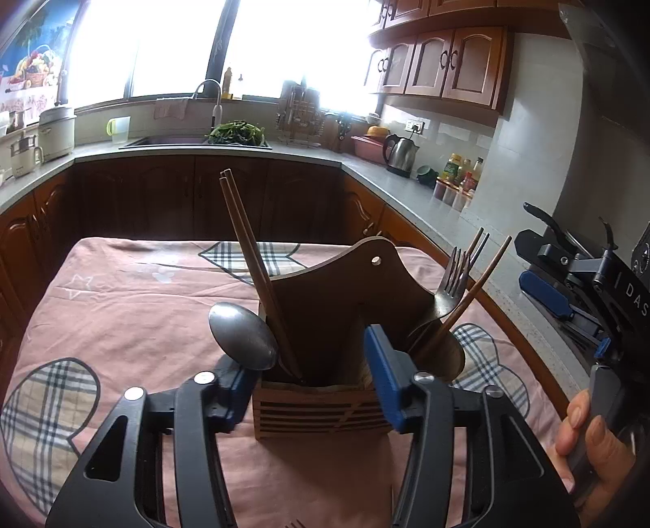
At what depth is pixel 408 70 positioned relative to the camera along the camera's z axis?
3.200 feet

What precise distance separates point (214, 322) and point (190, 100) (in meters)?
1.705

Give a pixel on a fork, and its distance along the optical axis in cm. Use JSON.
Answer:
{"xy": [455, 280], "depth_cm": 17.8}

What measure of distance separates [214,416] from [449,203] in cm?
115.7

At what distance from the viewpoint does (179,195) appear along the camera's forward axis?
41.62 inches

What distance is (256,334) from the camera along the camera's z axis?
0.096 metres

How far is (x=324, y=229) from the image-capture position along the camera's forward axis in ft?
4.525

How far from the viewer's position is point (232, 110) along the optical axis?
1.324 meters

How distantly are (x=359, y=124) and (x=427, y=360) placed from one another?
5.846ft

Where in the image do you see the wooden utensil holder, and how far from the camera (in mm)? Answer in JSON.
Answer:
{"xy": [325, 325], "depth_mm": 181}

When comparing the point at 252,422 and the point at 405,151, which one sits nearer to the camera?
the point at 252,422

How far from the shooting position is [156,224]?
1096 millimetres

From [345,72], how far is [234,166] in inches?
50.73

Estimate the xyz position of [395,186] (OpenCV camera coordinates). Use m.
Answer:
(0.350, -0.342, 0.992)

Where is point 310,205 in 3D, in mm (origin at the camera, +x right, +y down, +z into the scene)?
(-10, -316, 1280)

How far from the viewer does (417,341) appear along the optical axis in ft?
0.614

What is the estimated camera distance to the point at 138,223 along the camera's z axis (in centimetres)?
105.7

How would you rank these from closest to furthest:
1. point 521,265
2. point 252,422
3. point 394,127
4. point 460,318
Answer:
point 252,422
point 460,318
point 521,265
point 394,127

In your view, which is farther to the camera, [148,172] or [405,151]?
[405,151]

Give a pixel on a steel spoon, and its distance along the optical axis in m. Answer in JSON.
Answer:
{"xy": [243, 336], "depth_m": 0.092}
